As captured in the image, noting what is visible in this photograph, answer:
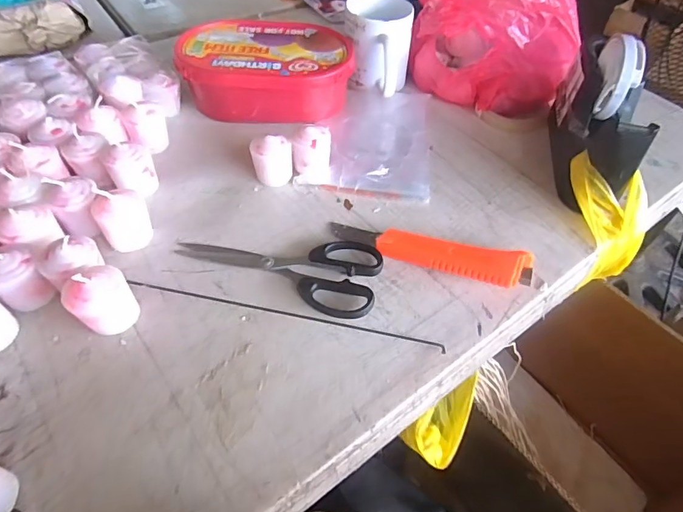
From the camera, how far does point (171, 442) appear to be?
12.46 inches

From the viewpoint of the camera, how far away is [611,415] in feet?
2.424

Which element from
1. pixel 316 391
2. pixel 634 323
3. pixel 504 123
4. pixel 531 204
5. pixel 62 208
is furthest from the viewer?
pixel 634 323

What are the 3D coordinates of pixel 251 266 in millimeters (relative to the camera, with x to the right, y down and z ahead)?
(-74, 7, 397)

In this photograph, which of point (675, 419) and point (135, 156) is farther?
point (675, 419)

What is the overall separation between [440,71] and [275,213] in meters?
0.281

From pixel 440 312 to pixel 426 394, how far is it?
2.60 inches

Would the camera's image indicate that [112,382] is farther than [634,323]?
No

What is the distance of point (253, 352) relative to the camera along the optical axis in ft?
1.147

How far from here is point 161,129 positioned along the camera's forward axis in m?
0.477

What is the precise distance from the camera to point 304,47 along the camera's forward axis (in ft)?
1.676

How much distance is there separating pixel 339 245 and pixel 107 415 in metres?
0.201

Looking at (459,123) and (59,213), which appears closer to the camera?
(59,213)

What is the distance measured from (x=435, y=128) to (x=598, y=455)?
64.2cm

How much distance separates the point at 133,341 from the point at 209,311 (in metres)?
0.055

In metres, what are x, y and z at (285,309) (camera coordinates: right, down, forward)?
(-0.042, 0.041, 0.370)

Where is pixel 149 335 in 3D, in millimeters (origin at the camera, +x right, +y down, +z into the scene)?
(-141, 57, 361)

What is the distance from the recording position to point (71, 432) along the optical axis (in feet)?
1.059

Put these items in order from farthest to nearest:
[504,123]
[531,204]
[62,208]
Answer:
[504,123]
[531,204]
[62,208]

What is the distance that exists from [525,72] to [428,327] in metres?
0.332

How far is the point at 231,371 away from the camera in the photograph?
0.342 m

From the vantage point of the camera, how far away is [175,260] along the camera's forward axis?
1.323 feet

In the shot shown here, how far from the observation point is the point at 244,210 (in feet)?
1.436
